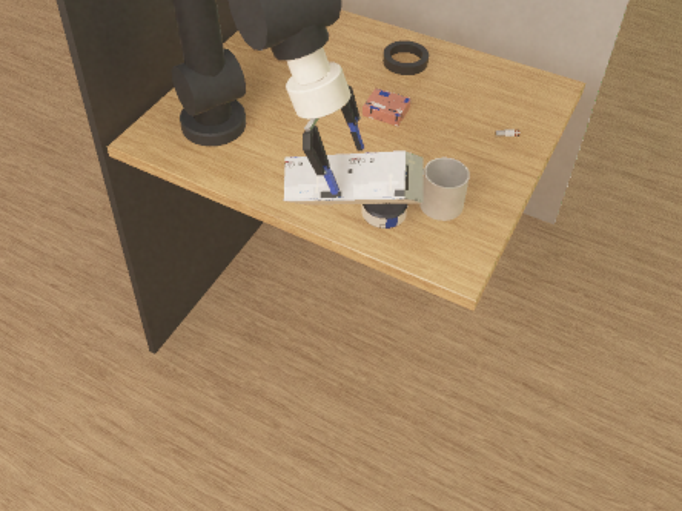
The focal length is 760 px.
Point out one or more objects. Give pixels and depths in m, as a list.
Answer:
- mug (444, 198): 1.406 m
- box (357, 180): 1.125 m

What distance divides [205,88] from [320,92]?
0.506 metres

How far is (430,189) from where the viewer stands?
1.406 metres

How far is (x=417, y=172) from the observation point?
1.127 metres

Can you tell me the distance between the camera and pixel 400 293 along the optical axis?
7.574ft

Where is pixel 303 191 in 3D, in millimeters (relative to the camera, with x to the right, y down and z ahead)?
(-58, -99, 1168)

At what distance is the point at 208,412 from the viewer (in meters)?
2.041

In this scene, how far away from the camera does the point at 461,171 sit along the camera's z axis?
4.721 feet

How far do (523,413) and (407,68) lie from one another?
96.2cm

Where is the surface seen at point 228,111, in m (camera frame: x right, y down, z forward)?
(-0.234, -0.299, 1.556)

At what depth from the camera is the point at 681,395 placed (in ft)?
6.960

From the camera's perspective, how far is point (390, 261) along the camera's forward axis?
4.538 ft

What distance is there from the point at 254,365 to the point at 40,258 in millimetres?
783

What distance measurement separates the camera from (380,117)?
162.6cm

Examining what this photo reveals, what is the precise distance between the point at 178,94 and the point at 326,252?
972mm
